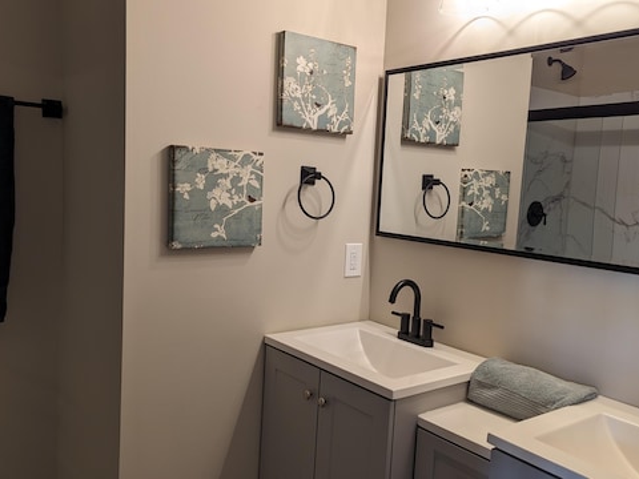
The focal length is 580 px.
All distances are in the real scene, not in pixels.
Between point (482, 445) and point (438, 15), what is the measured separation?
150 centimetres

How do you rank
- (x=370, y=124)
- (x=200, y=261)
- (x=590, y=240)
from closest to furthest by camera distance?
(x=590, y=240) → (x=200, y=261) → (x=370, y=124)

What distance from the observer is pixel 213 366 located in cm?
202

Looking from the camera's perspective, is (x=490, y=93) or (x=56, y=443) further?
(x=56, y=443)

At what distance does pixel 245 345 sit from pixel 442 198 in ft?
2.93

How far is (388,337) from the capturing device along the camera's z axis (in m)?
2.19

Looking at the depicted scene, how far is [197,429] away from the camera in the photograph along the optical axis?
2.01 meters

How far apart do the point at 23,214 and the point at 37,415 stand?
84 centimetres

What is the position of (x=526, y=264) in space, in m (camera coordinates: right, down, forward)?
(0.67, 0.08, 1.85)

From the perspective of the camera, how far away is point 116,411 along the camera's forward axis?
1881mm

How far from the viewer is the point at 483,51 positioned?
197cm

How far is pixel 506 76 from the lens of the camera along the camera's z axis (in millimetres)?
1878

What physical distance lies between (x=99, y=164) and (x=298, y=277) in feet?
2.65

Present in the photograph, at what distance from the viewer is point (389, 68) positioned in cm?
232

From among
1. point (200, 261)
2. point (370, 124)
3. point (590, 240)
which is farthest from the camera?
point (370, 124)

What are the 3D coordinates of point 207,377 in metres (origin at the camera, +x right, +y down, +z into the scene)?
(-0.39, 0.48, 2.01)

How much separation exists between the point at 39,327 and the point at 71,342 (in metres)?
0.21

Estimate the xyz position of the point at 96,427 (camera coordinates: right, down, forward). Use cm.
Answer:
(-78, 66, 205)

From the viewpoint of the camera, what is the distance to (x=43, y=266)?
238cm

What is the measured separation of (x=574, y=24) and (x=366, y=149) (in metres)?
0.90

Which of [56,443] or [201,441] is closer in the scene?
[201,441]

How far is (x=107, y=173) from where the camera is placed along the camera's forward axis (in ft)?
6.32

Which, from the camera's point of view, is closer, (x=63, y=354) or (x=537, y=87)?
(x=537, y=87)
